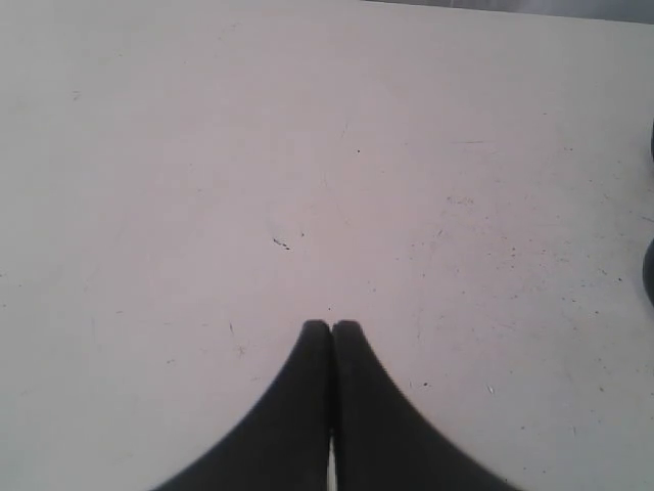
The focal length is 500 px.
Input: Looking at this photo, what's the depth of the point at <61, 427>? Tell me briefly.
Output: 8.8 inches from the camera.
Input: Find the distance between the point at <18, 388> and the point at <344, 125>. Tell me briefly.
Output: approx 11.6 inches
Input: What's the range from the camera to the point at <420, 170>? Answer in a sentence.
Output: That's 15.1 inches.
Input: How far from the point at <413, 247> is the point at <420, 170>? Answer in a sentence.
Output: The distance is about 3.4 inches.
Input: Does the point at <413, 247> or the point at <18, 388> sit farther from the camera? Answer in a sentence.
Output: It's the point at <413, 247>.
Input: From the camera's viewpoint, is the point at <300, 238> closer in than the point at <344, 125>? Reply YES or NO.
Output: YES
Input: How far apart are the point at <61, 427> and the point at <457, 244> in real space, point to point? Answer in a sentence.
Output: It's about 9.3 inches.
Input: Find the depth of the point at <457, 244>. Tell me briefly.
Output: About 12.8 inches from the camera.
